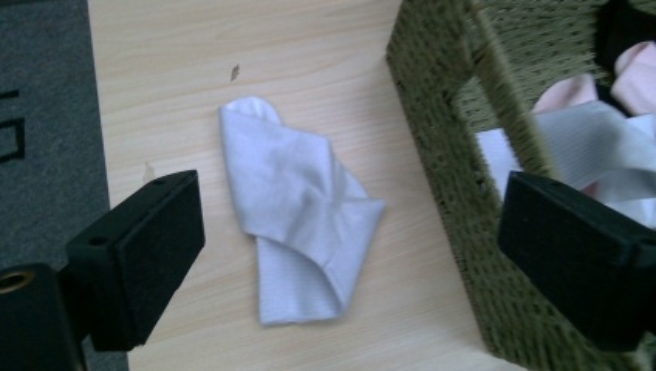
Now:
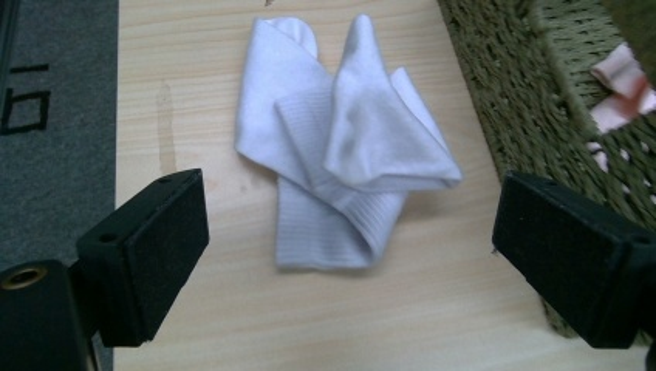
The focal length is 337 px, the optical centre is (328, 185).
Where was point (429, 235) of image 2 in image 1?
[387, 282]
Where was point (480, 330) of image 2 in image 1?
[431, 358]
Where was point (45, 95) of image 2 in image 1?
[19, 122]
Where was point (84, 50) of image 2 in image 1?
[53, 72]
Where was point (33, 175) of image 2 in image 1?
[18, 205]
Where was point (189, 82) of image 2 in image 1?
[170, 163]
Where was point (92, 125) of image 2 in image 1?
[71, 150]
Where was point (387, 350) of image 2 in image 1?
out of view
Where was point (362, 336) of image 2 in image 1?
out of view
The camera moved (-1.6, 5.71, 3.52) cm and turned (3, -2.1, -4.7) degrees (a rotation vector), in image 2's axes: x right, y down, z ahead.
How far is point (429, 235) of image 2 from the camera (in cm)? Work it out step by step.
Same point in image 1: (387, 282)
Lens distortion: small
Without the rotation = (387, 282) rotated by (-3, 2.1, 4.7) degrees = (392, 307)
Disparity in y = 307 - 235 = 72 px
Pixels from centre = 307 - 185 = 122 px
Depth = (focal length * move down - pixels from centre * move ahead) / disparity = (337 * 5.71 - 122 * 3.52) / 72 = (1924.27 - 429.44) / 72 = 1494.83 / 72 = 20.8 cm
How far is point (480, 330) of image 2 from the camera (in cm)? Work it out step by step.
Same point in image 1: (431, 358)
Lens distortion: small
Without the rotation = (431, 358) rotated by (-3, 2.1, 4.7) degrees = (432, 392)
Disparity in y = 392 - 330 = 62 px
Pixels from centre = 392 - 185 = 207 px
Depth = (focal length * move down - pixels from centre * move ahead) / disparity = (337 * 5.71 - 207 * 3.52) / 62 = (1924.27 - 728.64) / 62 = 1195.63 / 62 = 19.3 cm
